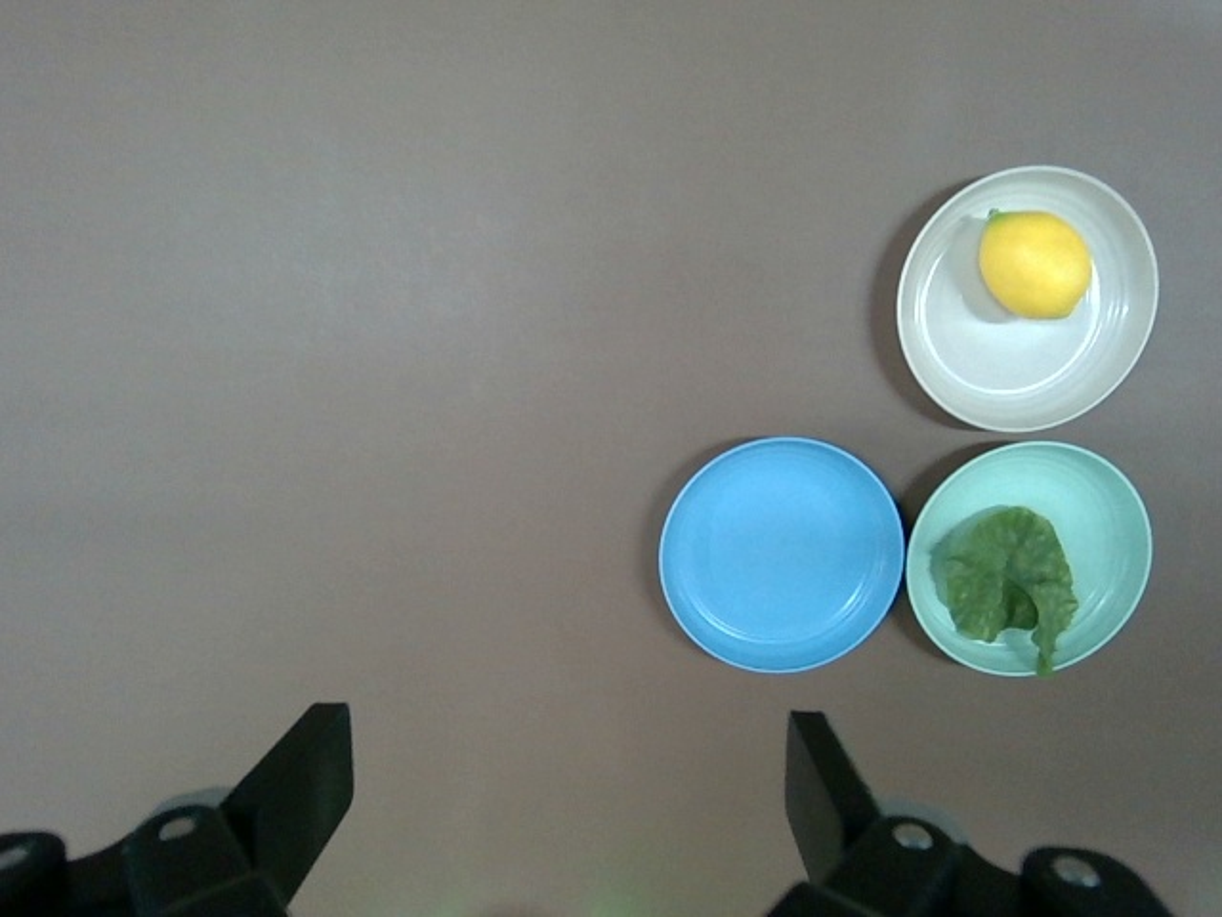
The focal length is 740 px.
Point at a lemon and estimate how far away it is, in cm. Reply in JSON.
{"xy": [1033, 260], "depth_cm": 51.5}
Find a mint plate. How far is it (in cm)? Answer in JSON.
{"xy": [1110, 514], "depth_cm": 59.5}
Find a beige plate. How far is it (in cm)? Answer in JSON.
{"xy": [957, 363], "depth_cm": 57.9}
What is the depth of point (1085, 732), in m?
0.642
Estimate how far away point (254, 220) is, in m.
0.578
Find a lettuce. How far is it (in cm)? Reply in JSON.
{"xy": [1007, 575], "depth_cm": 60.8}
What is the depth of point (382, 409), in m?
0.604
